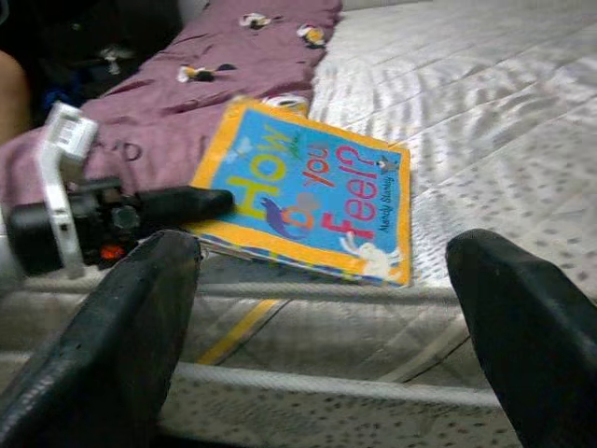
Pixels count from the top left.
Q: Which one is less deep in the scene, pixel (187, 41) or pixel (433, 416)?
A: Pixel (433, 416) is nearer the lens.
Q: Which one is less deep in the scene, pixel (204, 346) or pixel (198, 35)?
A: Pixel (204, 346) is nearer the lens.
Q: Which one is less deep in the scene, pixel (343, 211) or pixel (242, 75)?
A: Pixel (343, 211) is nearer the lens.
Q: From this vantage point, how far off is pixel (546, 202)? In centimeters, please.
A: Its depth is about 32.9 cm.
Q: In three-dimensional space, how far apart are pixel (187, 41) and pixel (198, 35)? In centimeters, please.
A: They're about 4.3 cm apart.
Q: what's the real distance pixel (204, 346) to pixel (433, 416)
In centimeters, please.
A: Best guess: 18.3 cm.
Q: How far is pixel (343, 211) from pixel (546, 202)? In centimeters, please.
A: Around 17.5 cm.
